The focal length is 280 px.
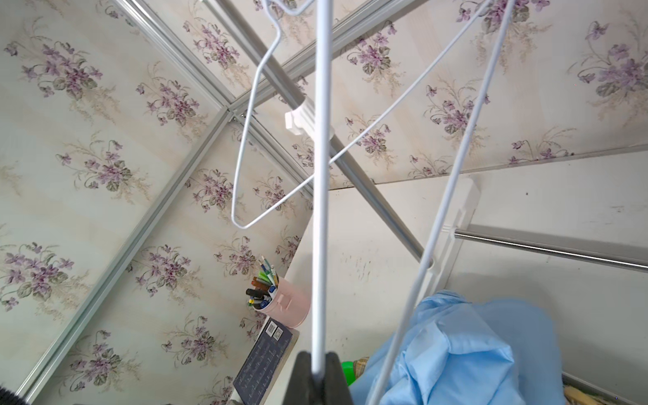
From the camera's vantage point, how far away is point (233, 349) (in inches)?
30.91

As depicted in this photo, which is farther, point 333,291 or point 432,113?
point 333,291

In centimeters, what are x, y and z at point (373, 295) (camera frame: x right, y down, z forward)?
(10.8, 19.0, 60.4)

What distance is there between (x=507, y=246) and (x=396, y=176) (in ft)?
1.182

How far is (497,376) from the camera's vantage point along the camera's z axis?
0.866 feet

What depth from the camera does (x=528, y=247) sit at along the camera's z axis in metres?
0.466

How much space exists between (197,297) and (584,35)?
35.79 inches

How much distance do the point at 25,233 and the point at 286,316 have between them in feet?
1.772

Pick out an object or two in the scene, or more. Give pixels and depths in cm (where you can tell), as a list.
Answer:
- dark book (264,367): 66.8 cm
- tilted white hanger (322,136)

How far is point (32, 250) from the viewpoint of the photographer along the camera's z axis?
518 mm

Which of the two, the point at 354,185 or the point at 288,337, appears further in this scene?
the point at 288,337

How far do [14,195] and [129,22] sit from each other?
427 millimetres

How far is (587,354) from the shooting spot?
35.8 cm

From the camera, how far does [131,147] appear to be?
0.644 metres

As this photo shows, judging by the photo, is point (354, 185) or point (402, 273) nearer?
point (354, 185)

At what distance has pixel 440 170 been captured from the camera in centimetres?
71.8

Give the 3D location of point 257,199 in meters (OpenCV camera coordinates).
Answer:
(-0.210, -0.009, 0.872)

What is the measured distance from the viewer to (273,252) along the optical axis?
0.898 meters
